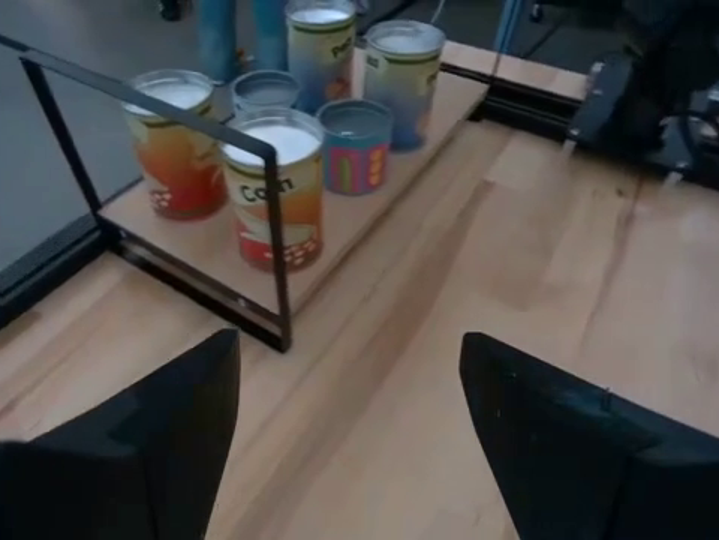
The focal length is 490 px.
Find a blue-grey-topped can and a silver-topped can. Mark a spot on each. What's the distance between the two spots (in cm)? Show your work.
Blue-grey-topped can: at (354, 119), depth: about 42.0 cm
Silver-topped can: at (331, 45), depth: about 45.7 cm
Difference in the image plane: about 8.4 cm
Depth difference = 45.7 - 42.0 = 3.7 cm
Straight-line distance = sqrt(difference in the image plane^2 + depth difference^2) = sqrt(8.4^2 + 3.7^2) = 9.2 cm
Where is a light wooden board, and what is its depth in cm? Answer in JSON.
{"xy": [198, 242], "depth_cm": 39.1}
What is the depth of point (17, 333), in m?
0.385
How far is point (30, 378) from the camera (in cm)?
35.8
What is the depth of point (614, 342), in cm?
37.9
